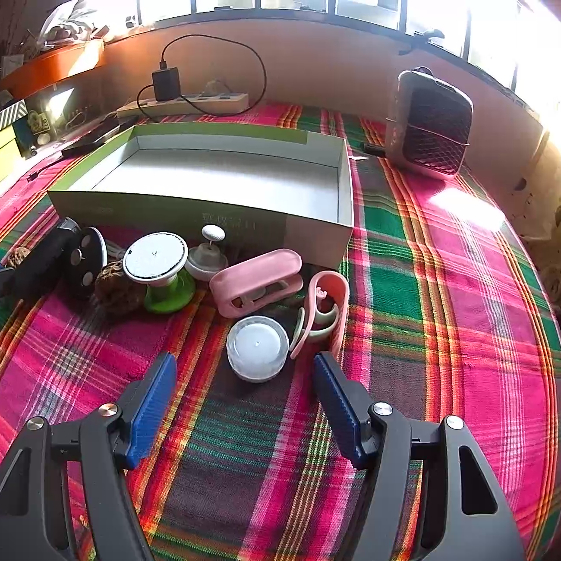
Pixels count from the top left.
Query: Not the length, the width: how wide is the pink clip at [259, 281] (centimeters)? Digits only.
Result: 2.5
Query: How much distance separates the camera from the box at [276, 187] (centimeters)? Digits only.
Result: 21.4
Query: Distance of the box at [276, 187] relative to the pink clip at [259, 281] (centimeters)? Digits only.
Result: 12.3
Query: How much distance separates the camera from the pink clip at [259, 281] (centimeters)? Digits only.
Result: 12.5
